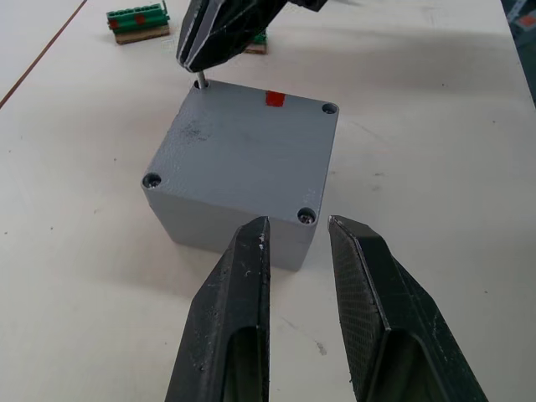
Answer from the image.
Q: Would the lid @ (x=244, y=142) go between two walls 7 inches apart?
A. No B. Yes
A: B.
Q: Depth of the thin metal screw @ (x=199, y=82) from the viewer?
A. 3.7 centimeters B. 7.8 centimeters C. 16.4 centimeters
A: C.
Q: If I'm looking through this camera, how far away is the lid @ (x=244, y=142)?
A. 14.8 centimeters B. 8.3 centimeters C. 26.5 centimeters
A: A.
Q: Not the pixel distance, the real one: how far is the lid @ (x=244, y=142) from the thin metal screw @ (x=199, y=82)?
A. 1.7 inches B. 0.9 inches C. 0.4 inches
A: A.
